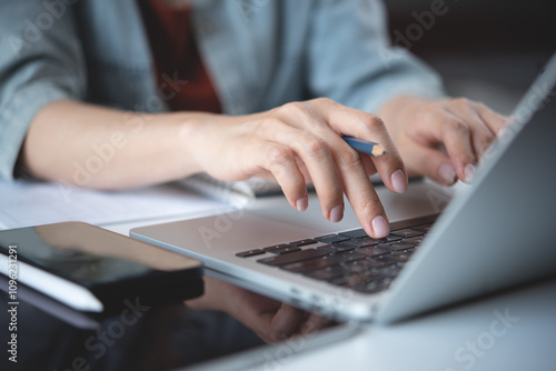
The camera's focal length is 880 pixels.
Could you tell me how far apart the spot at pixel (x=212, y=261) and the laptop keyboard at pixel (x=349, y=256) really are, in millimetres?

109 mm.

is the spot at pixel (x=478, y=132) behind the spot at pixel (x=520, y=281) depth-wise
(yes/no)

Yes.

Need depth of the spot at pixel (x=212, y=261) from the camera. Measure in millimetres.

704 mm.

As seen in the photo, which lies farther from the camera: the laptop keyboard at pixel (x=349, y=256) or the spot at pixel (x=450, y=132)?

The spot at pixel (x=450, y=132).

